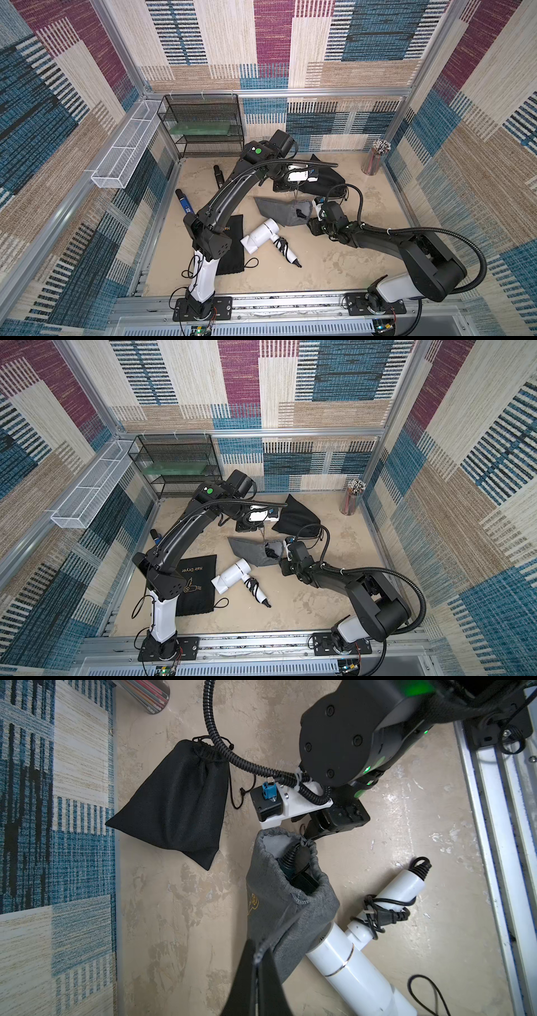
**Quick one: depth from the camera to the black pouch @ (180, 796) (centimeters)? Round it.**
about 33 centimetres

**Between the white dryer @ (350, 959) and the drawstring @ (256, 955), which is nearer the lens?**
the drawstring

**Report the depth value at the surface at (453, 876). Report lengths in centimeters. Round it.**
about 29 centimetres

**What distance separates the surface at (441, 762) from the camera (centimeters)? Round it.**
about 31 centimetres

